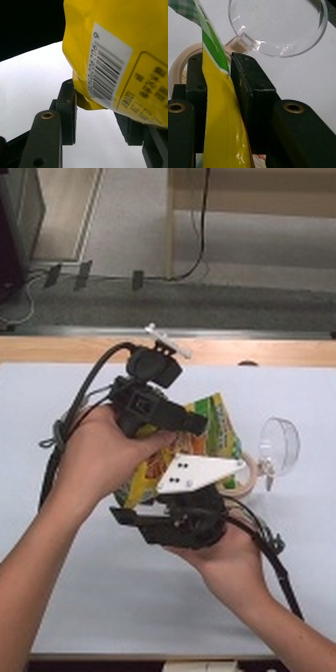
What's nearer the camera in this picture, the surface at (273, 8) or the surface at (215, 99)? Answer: surface at (215, 99)
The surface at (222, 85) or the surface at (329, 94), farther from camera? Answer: surface at (329, 94)
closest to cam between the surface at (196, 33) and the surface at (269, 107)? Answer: surface at (269, 107)
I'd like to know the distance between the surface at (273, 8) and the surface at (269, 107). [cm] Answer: 12.6
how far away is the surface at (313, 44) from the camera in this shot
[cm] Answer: 19.7
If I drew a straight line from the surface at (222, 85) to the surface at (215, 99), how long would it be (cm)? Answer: 0.9
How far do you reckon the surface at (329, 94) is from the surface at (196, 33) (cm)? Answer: 23.4
